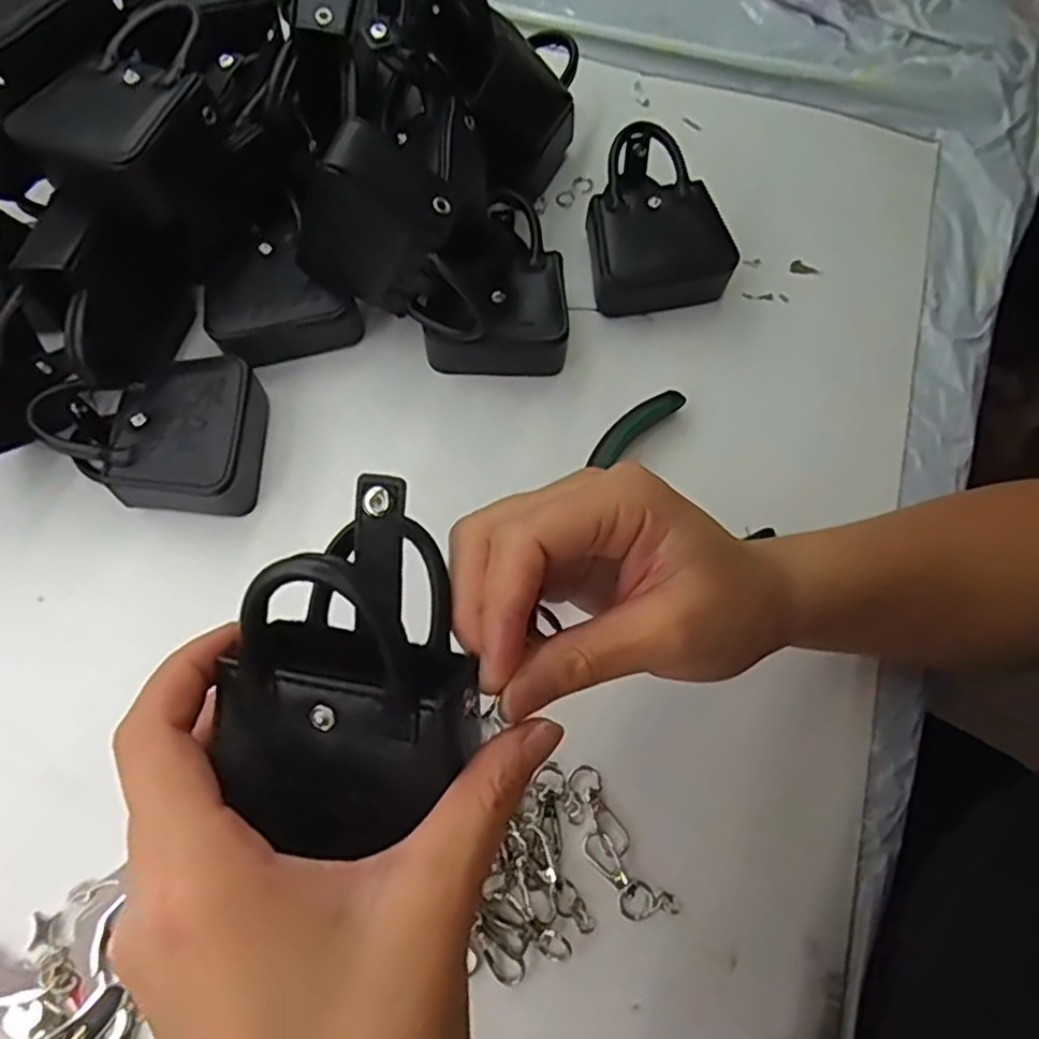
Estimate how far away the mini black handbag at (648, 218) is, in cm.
41.0
